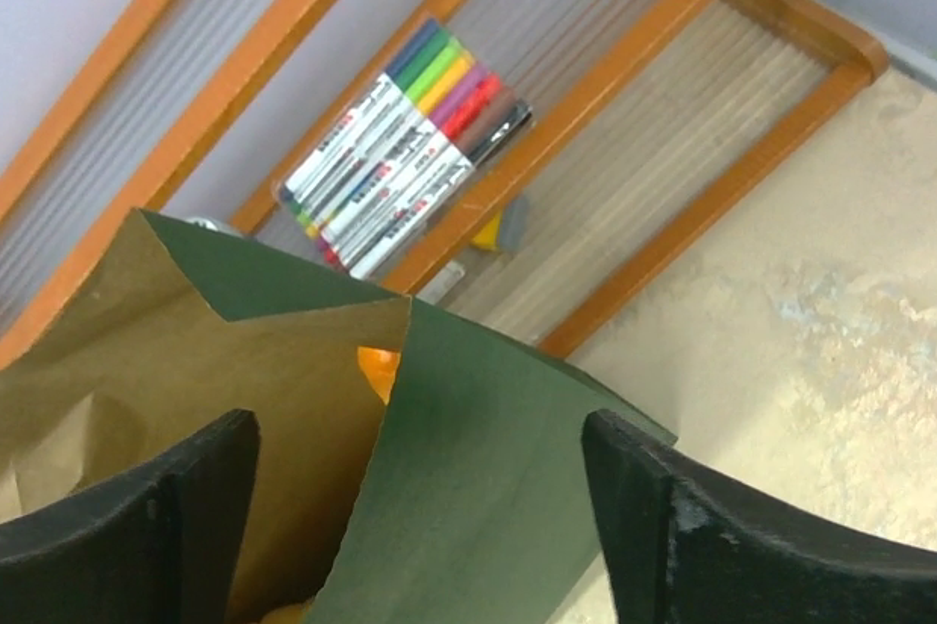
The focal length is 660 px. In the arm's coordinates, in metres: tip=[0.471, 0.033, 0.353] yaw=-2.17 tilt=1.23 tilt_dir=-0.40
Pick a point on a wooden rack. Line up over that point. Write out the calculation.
Wooden rack: pixel (621, 127)
Spot straight below the gripper: (682, 499)
Gap right in the image ≈ -0.011 m
Gap up in the image ≈ 0.273 m
Image right, in the arm's axes = (cos(yaw), sin(yaw)) = (cos(-2.17), sin(-2.17)) = (-0.564, -0.826)
Image up, in the arm's axes = (-sin(yaw), cos(yaw)) = (0.826, -0.564)
Move = gap right × image right + gap up × image up = -0.011 × (-0.564, -0.826) + 0.273 × (0.826, -0.564) = (0.232, -0.145) m
New position = tip + move = (0.471, 0.033) + (0.232, -0.145) = (0.703, -0.112) m
Length of the move = √(0.232² + (-0.145)²) = 0.274 m
Lined up already (within 0.02 m)? 0.274 ≥ 0.02, so no
